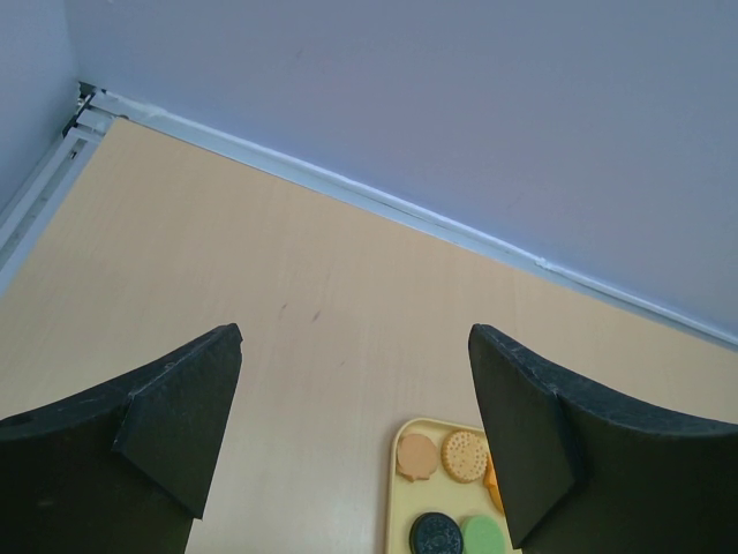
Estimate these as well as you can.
If the gripper moved sideways into the tan cookie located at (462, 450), which side of the gripper, left or right, would trail behind the contact, as the camera sees it?
Answer:
left
To get the tan cookie closer to the gripper, should someone slide it left or right in the camera image?
Answer:
left
